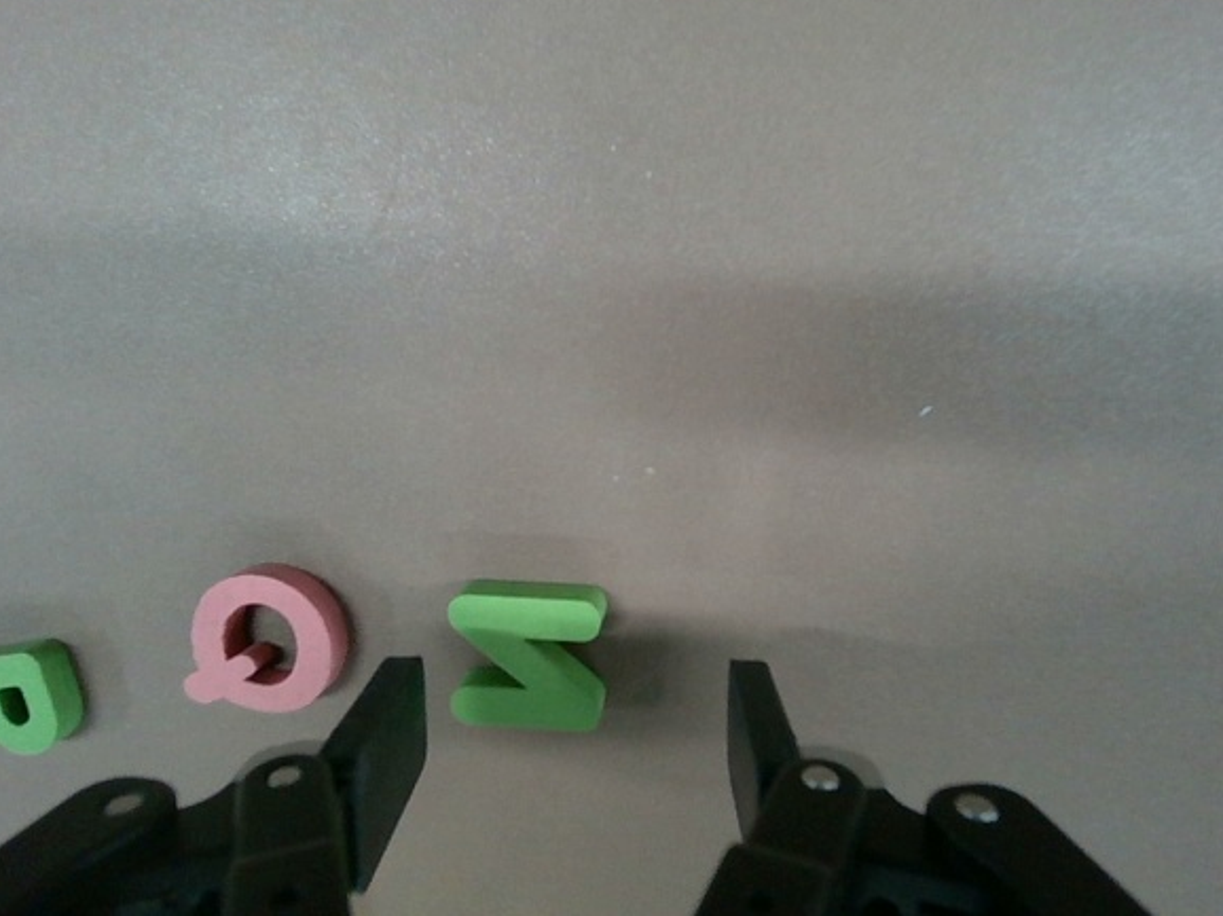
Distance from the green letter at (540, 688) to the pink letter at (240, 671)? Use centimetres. It comes to 6.7 centimetres.
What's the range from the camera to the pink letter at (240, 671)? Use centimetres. 17.8 centimetres.
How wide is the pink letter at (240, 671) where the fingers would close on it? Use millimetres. Looks like 34 millimetres.
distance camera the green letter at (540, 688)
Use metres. Its depth is about 0.169 metres.
